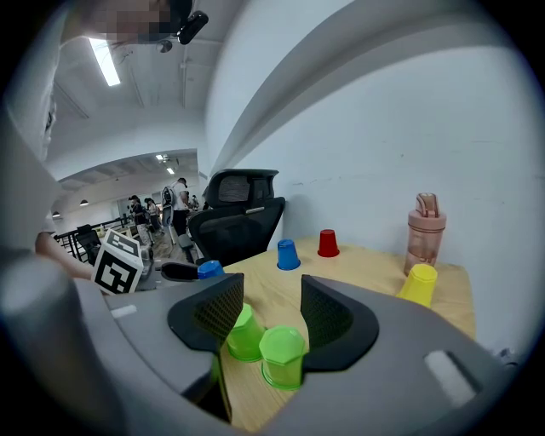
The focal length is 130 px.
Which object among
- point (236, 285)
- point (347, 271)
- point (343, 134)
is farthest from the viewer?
point (343, 134)

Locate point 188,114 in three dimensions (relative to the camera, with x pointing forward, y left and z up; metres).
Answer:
(2.015, 1.811, 2.093)

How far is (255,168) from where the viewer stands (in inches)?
40.25

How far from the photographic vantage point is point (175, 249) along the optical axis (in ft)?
8.058

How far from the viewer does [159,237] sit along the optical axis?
10.412 feet

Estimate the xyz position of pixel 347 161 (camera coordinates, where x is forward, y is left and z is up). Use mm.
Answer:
(406, -265, 186)

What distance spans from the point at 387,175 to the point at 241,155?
1.209 metres

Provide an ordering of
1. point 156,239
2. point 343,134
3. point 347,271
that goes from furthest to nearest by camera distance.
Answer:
point 156,239 → point 343,134 → point 347,271

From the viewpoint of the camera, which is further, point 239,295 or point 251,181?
point 251,181

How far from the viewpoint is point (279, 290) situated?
0.276m

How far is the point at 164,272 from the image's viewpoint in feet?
0.584

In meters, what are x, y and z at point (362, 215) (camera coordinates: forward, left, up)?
(0.398, -0.310, -0.007)

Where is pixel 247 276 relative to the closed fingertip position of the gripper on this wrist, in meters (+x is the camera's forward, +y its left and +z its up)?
(0.244, 0.072, -0.133)

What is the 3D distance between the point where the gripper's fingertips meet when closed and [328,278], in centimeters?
25.2

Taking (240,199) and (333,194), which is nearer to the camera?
(333,194)

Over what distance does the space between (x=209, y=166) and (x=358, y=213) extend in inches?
93.06

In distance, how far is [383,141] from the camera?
11.32 inches

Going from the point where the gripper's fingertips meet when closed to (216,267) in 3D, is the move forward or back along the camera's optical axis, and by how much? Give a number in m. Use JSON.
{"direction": "forward", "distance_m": 0.120}

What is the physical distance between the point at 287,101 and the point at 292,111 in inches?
3.02

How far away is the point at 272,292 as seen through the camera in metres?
0.274

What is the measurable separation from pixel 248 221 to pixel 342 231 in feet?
1.373

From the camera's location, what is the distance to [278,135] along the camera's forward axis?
0.692 meters

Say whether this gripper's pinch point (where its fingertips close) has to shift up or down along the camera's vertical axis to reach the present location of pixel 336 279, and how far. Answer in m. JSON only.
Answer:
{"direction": "down", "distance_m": 0.108}

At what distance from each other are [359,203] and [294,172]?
36.3 cm

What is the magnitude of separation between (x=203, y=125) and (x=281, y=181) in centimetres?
271.6

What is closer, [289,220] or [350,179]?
[350,179]

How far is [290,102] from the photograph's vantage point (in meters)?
0.544
